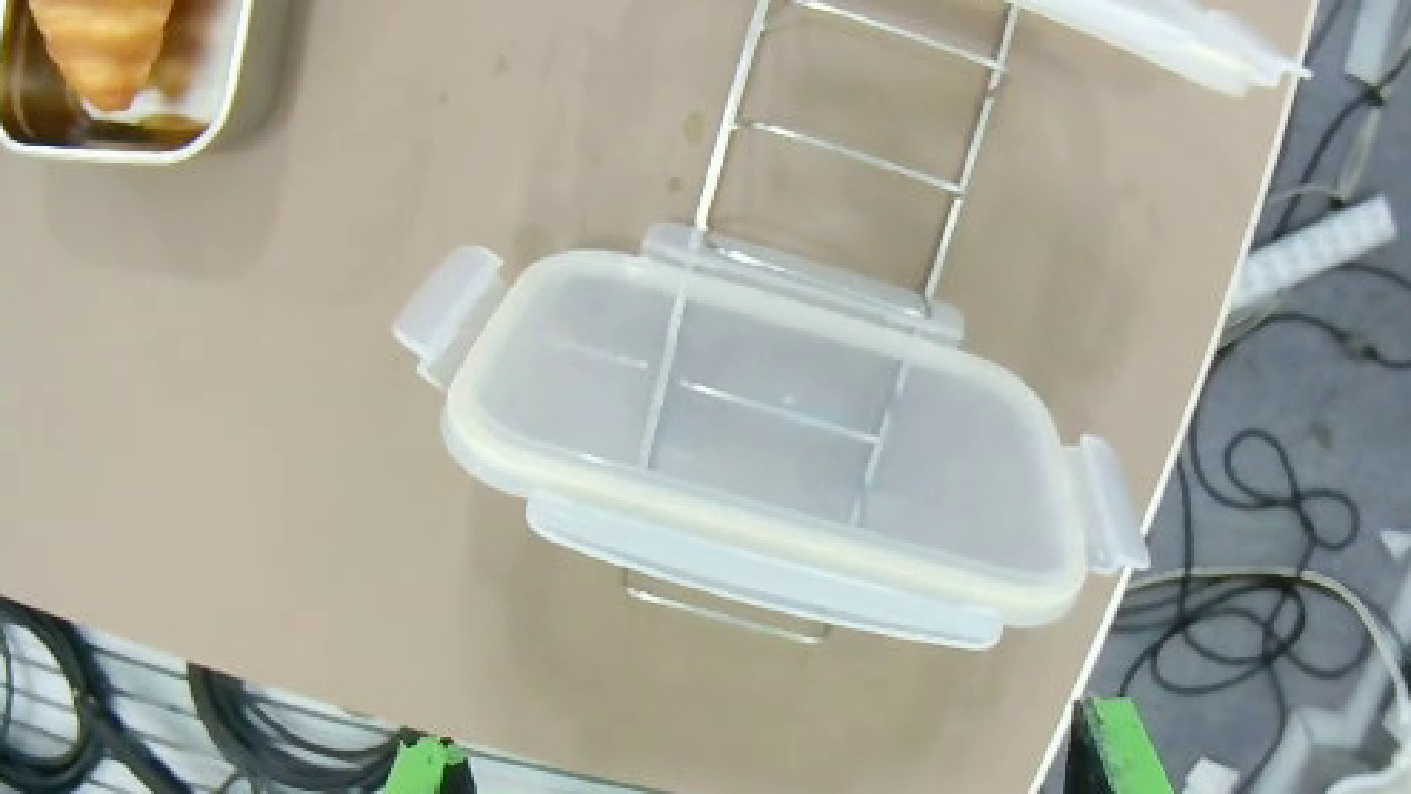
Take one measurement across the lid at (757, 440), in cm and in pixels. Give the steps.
Actual span ≈ 20.8 cm
Endpoints: (467, 352), (1142, 557)
Span in pixels = √((1142 − 467)² + (557 − 352)²) = 705 px
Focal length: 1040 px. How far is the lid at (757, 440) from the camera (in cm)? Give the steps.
Depth = focal length × actual span / span in pixels = 1040 × 20.8 / 705 = 30.7 cm
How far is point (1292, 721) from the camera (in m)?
1.51
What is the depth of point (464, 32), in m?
0.35
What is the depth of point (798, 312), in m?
0.36
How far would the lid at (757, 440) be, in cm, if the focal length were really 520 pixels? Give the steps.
Depth = focal length × actual span / span in pixels = 520 × 20.8 / 705 = 15.3 cm
